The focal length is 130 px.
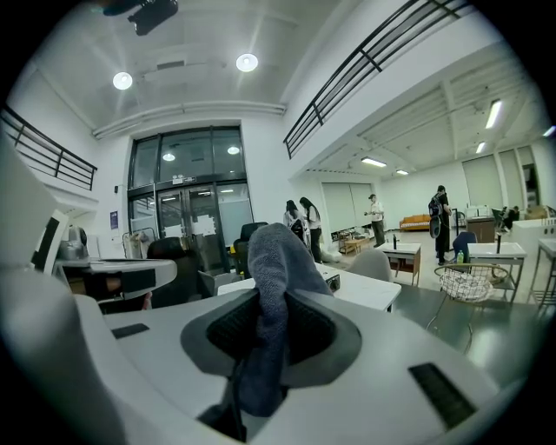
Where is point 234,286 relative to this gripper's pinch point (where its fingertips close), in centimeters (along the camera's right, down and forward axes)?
(-24.0, 32.7, 65.1)

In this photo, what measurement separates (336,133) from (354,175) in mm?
3656

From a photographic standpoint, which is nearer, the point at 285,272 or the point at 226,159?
the point at 285,272

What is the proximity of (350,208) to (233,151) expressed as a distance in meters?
4.535

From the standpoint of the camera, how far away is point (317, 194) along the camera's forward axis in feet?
13.264

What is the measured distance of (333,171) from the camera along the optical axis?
426.0 cm

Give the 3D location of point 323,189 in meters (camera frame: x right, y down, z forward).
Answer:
(1.654, -1.200, 4.208)

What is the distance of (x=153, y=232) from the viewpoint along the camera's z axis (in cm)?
257.5

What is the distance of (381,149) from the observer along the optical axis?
100.95 inches

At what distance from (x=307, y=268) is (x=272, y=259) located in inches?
1.36

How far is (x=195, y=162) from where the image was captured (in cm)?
318.9

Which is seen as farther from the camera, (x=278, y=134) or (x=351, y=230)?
(x=351, y=230)

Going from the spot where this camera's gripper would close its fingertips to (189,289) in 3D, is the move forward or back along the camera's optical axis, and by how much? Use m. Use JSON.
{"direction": "forward", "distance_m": 0.741}

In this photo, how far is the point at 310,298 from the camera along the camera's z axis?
0.270 feet

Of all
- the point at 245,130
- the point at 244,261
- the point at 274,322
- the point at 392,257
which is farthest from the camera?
the point at 245,130

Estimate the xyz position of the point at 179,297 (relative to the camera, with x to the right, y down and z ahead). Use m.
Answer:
(-0.734, 0.558, 0.805)

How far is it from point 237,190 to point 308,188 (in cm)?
215.3

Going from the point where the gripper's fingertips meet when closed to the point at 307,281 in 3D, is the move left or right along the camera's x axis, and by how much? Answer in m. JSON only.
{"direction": "right", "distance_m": 0.038}

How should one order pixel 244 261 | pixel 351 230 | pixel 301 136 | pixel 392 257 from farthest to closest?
pixel 351 230 → pixel 301 136 → pixel 392 257 → pixel 244 261

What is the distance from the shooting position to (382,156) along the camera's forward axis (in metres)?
2.956

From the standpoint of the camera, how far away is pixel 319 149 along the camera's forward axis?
92.33 inches

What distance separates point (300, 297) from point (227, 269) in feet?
11.986

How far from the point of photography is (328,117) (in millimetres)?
2033

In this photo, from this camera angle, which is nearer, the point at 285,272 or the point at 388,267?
the point at 285,272

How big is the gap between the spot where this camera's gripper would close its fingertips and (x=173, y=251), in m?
1.120

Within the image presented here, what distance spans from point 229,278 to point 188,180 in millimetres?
2766

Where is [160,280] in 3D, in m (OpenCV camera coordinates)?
(-0.124, 0.060, 0.109)
